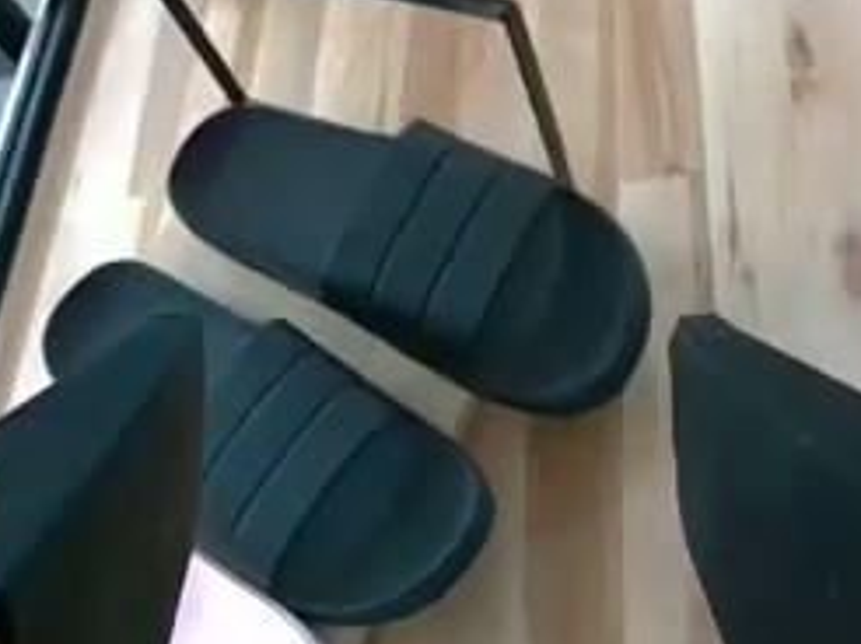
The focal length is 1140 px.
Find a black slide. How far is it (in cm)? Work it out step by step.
Position in the image: (407, 229)
Edge pixels: (368, 332), (470, 144)
Size in pixels = sqrt((470 - 368)^2 + (332 - 144)^2) = 214 px
True size: about 9.3 cm
Depth = focal length * true size / size in pixels = 1140 * 9.3 / 214 = 49.5 cm
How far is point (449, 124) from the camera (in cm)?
65.3
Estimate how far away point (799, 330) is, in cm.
52.3
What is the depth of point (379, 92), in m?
0.681
